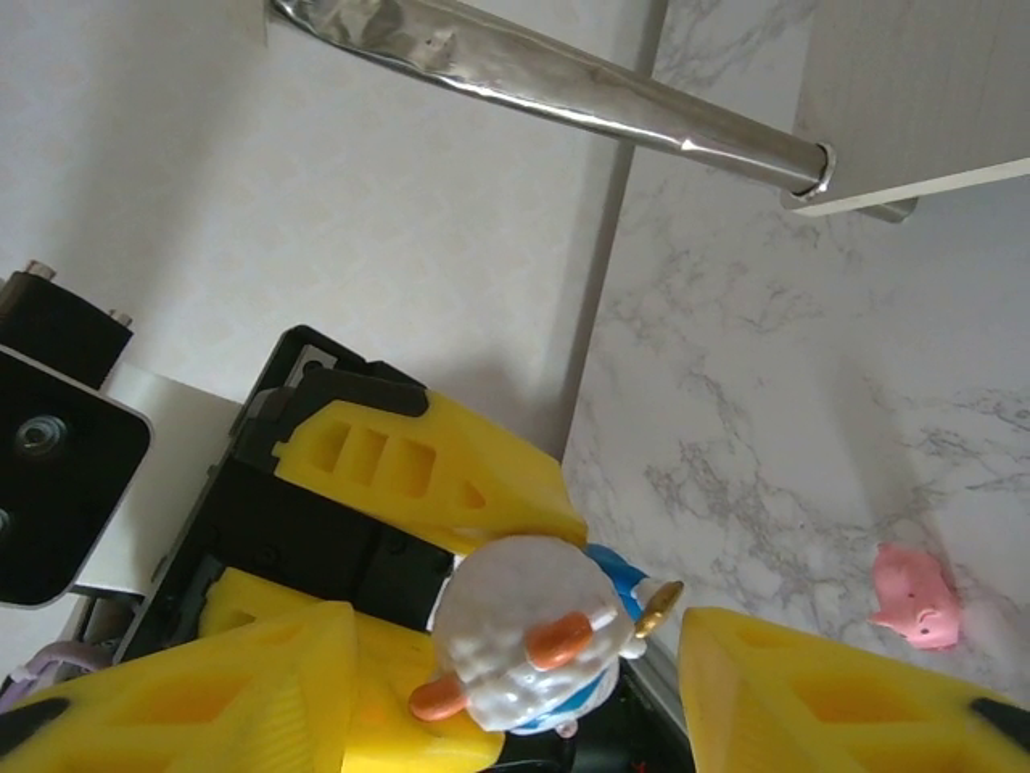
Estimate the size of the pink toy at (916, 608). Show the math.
Physical size ≈ 4.4 cm
Edges: (915, 647), (918, 551)
Apparent size = √((918 − 915)² + (647 − 551)²) = 96 px
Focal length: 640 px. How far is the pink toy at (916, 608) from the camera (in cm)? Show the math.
Depth = focal length × physical size / apparent size = 640 × 4.4 / 96 = 29.3 cm
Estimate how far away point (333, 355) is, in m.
0.172
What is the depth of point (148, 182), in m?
0.587
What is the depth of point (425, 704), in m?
0.090
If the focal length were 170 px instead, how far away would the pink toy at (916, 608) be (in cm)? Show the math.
Depth = focal length × physical size / apparent size = 170 × 4.4 / 96 = 7.8 cm
